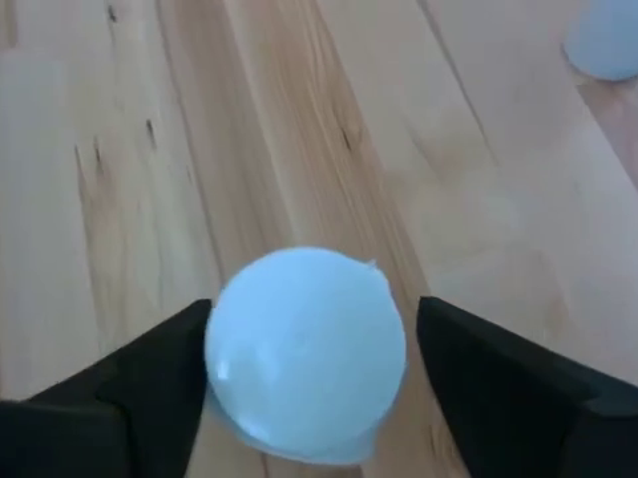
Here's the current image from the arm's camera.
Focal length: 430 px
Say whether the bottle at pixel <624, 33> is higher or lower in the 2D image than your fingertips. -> The bottle at pixel <624, 33> is higher in the 2D image.
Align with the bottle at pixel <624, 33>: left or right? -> I'm going with right.
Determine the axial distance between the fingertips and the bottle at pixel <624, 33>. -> It's 80 mm.
